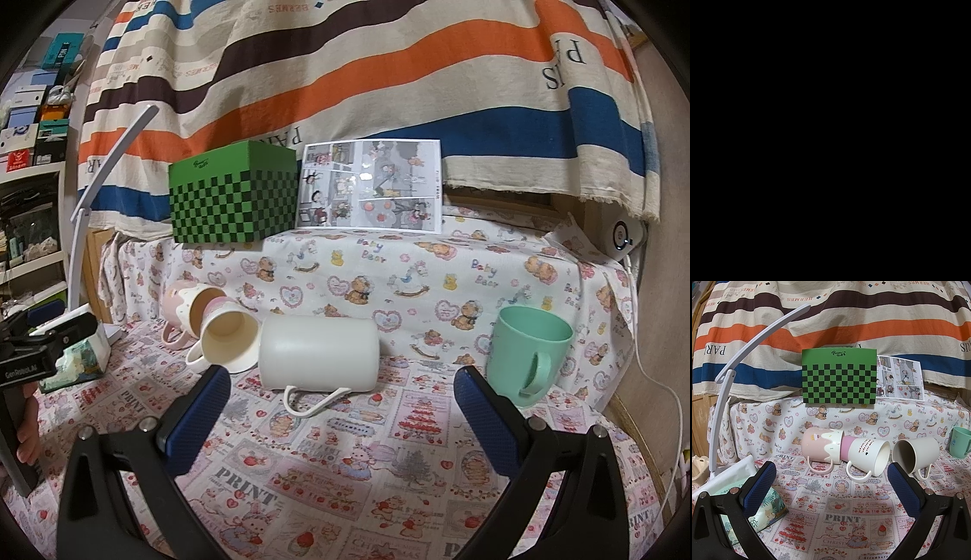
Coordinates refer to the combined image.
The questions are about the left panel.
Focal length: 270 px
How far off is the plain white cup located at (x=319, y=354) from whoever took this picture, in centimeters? Its depth is about 23.2 centimeters.
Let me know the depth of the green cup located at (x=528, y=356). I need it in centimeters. Around 19.4 centimeters.
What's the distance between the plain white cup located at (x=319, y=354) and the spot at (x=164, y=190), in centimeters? The distance is about 44.4 centimeters.
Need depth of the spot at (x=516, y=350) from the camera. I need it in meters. Approximately 0.205 meters.
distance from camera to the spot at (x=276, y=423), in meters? Looks like 0.219 meters.
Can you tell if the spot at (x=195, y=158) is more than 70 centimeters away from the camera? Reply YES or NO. NO
